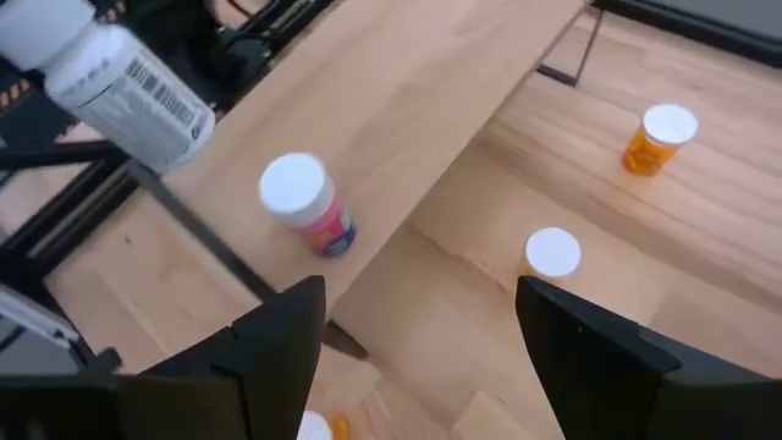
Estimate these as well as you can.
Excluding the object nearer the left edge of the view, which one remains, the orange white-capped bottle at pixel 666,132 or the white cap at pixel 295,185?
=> The orange white-capped bottle.
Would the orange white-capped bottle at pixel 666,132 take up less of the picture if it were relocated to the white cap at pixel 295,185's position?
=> No.
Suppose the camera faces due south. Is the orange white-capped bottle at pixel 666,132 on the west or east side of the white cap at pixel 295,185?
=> West.
